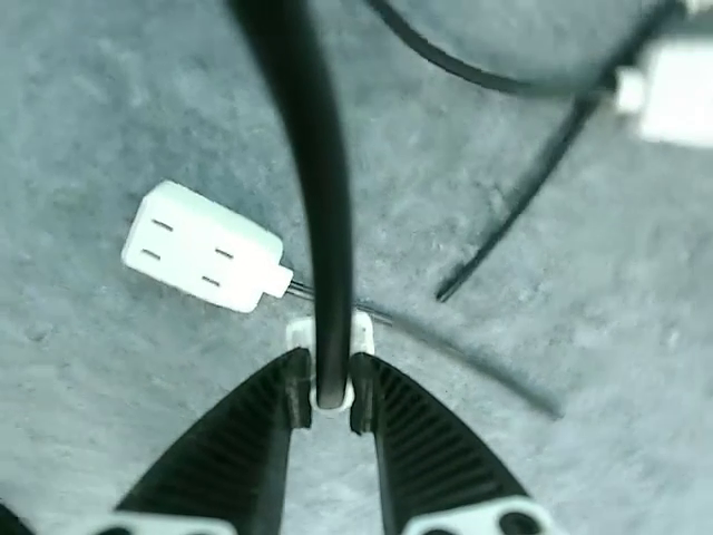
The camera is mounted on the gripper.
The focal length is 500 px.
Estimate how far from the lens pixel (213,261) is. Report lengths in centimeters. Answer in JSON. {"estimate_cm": 17.2}
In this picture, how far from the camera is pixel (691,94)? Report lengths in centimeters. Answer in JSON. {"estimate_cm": 15.8}
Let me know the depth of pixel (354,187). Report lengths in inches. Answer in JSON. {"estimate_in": 7.2}
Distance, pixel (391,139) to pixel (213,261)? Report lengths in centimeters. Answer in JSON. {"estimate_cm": 7.5}
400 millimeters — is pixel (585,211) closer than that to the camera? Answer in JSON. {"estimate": true}
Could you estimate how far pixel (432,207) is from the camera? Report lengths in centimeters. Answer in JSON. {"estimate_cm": 18.6}
